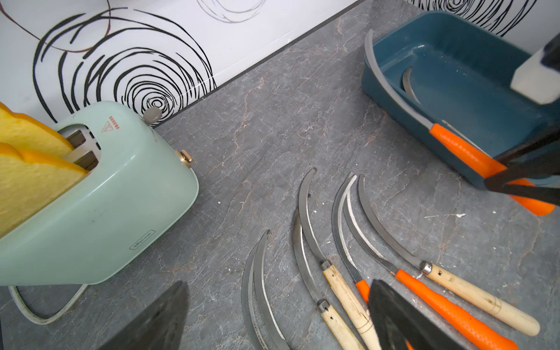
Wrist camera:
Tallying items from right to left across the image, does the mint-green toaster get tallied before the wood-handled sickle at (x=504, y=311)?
No
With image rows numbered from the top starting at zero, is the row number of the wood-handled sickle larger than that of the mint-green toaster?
Yes
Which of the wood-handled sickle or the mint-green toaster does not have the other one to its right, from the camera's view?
The wood-handled sickle
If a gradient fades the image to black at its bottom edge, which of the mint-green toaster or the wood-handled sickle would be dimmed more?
The wood-handled sickle
